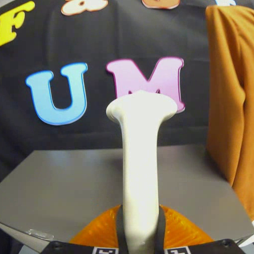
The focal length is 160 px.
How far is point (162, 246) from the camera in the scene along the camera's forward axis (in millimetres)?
67

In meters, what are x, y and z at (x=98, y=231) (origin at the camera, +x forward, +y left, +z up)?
(0.089, 0.021, -0.079)

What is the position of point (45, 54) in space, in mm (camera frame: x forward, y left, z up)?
(650, 397, 400)

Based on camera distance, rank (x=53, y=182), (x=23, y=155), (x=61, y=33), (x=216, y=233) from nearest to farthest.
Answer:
(x=216, y=233) → (x=53, y=182) → (x=61, y=33) → (x=23, y=155)

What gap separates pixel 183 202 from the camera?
0.233m

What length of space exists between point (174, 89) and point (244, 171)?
0.569 m

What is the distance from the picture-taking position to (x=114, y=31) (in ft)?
2.128

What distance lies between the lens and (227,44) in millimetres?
209

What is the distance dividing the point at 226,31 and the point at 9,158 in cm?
113.8

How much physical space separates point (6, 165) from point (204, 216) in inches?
42.76

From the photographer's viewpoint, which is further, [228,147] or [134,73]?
[134,73]

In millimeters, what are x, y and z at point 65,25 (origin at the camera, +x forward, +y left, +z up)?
(614, 311, 565)

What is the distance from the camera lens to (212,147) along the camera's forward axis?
0.325 metres

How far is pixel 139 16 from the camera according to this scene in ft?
2.036

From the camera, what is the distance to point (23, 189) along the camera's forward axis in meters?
0.296

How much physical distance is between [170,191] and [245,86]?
0.818ft

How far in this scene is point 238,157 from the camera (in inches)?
9.43

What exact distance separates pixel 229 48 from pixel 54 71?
714 mm

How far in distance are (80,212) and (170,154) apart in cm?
26.4

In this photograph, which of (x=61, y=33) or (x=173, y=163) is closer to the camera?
(x=173, y=163)

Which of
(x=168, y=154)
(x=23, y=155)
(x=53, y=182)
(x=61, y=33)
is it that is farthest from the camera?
(x=23, y=155)

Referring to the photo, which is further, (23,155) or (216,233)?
(23,155)

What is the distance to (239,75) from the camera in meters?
0.215
